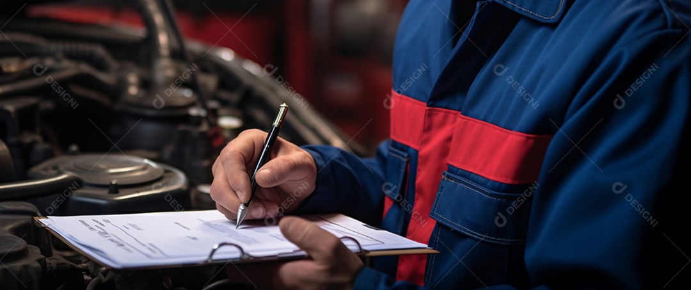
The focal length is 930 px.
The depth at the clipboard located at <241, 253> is 30.3 inches.
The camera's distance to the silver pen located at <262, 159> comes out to 35.8 inches.
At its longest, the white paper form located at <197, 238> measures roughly 13.2 inches.
